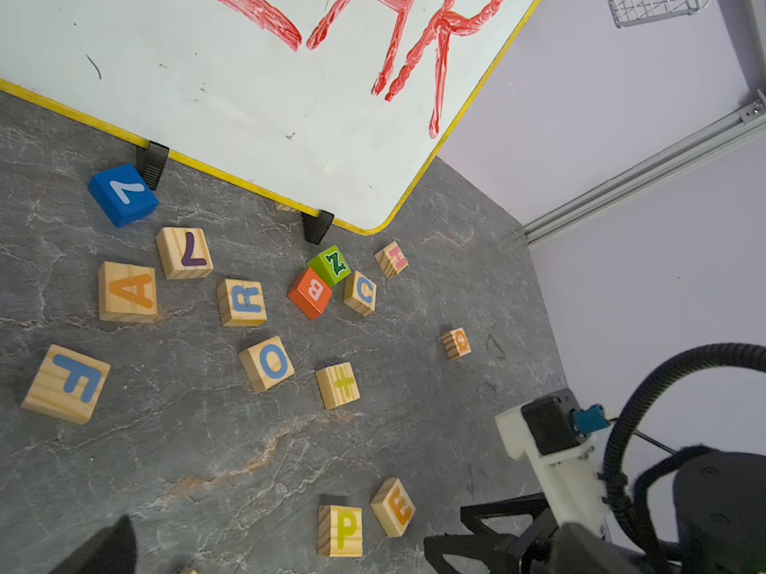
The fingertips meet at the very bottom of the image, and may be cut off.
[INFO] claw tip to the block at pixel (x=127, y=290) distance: 214 mm
